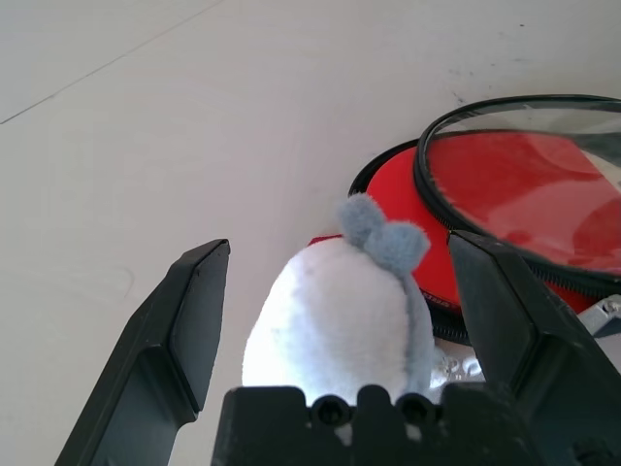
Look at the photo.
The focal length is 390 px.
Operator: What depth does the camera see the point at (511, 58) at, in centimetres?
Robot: 44.2 cm
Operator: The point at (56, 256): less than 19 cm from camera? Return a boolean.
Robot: False
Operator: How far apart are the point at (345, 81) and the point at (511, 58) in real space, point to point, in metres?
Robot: 0.199 m
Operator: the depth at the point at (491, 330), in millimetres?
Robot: 94 mm
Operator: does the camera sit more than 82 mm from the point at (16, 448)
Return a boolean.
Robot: True
